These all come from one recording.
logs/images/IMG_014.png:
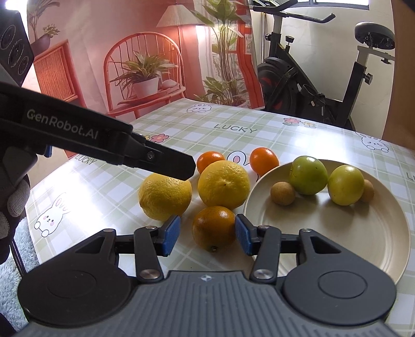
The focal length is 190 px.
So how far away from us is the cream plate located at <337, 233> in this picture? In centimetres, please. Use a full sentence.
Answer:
The distance from the camera to the cream plate located at <337, 233> comes out to 16.1cm.
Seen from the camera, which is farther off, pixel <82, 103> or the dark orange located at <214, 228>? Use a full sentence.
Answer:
Of the two, pixel <82, 103> and the dark orange located at <214, 228>, the farther is pixel <82, 103>.
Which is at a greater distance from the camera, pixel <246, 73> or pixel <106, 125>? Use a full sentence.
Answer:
As for pixel <246, 73> and pixel <106, 125>, the farther away is pixel <246, 73>.
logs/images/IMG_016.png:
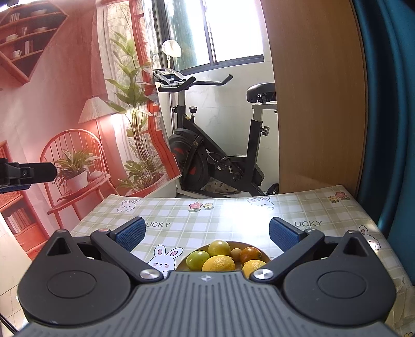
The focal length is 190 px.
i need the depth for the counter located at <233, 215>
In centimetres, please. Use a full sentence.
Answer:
Judging by eye, the counter located at <233, 215> is 52.3cm from the camera.
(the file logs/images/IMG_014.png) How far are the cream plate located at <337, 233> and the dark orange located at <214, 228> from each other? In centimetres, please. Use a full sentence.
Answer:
The Euclidean distance from the cream plate located at <337, 233> to the dark orange located at <214, 228> measures 13.5cm.
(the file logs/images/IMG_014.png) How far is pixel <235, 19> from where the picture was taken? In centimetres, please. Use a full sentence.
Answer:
Measured from the camera, pixel <235, 19> is 86.6cm away.
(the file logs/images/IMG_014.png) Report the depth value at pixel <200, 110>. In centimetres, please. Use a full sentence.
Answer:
The z-distance from the camera to pixel <200, 110> is 51.5cm.
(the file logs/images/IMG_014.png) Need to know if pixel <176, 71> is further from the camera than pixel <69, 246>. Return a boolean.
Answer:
true
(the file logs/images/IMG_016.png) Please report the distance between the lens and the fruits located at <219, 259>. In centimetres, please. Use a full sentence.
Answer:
From the lens, the fruits located at <219, 259> are about 31.7cm away.
